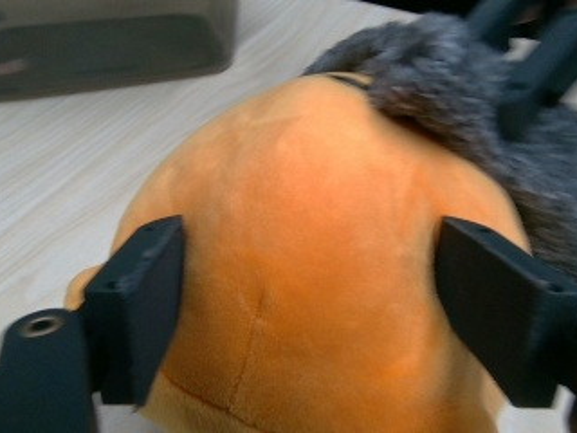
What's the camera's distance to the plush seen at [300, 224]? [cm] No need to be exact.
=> 9 cm
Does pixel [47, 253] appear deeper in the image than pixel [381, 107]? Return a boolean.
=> true
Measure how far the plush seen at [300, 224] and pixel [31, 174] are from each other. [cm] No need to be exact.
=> 20 cm
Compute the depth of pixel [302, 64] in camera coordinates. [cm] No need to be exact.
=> 33 cm
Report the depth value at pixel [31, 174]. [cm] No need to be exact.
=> 22 cm
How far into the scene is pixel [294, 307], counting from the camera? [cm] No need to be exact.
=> 9 cm
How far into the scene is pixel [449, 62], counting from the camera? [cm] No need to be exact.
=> 11 cm
